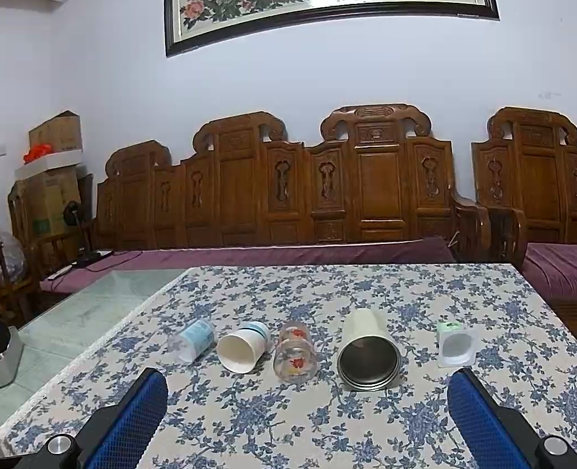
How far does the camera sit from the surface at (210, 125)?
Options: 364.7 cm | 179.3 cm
179.3 cm

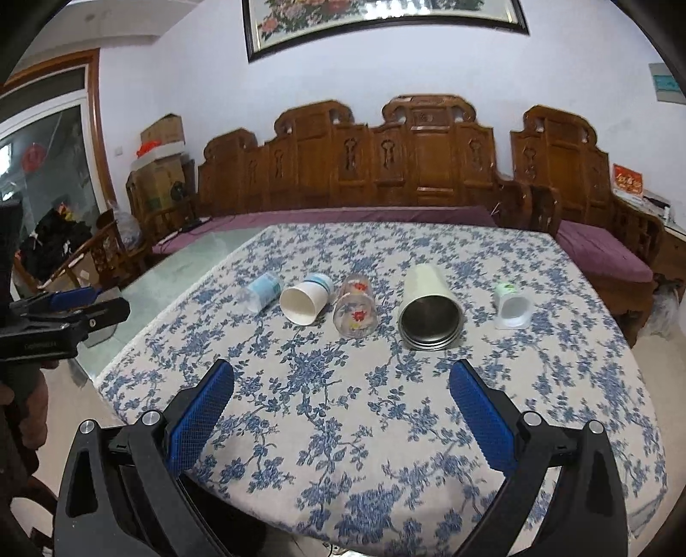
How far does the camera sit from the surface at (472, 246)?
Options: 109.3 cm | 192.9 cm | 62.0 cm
62.0 cm

